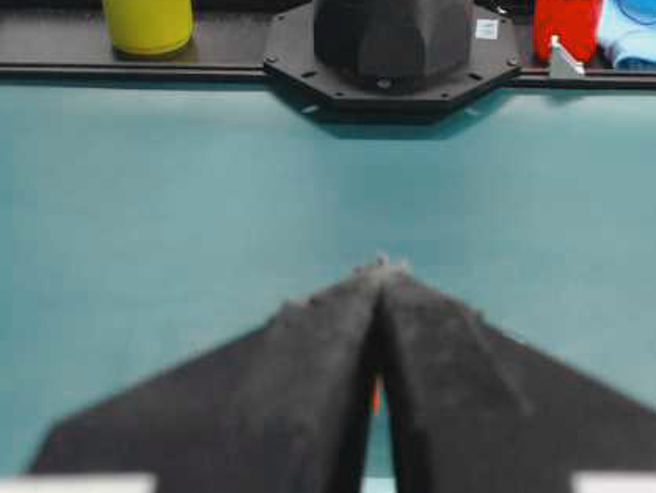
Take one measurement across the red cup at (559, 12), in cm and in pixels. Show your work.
Physical size ~ 4.6 cm
Edge pixels: (535, 11), (599, 16)
Apparent size = sqrt((599 - 535)**2 + (16 - 11)**2) = 64 px
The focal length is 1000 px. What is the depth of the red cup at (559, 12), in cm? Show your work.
Depth = focal length * physical size / apparent size = 1000 * 4.6 / 64 = 71.9 cm
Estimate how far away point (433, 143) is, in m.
0.64
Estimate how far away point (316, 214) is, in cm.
56.9
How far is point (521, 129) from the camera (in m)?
0.65
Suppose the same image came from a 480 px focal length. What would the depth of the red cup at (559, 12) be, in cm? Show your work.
Depth = focal length * physical size / apparent size = 480 * 4.6 / 64 = 34.5 cm
